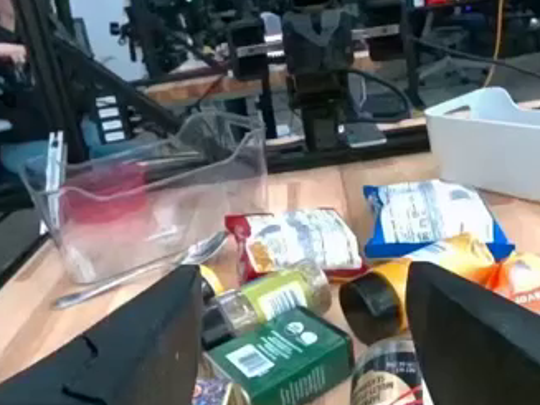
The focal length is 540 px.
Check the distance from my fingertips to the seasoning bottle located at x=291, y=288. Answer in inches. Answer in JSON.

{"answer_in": 11.3}

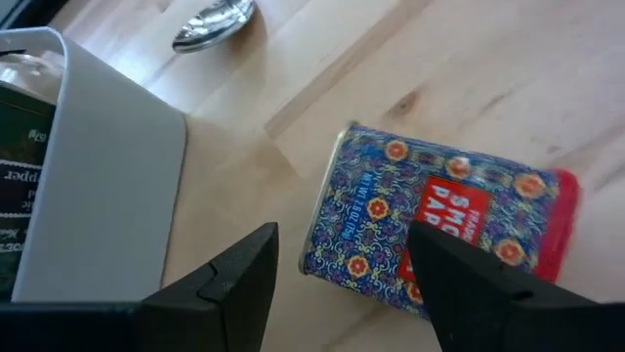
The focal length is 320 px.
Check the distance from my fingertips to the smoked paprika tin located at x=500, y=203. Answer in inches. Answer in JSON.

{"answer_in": 2.1}

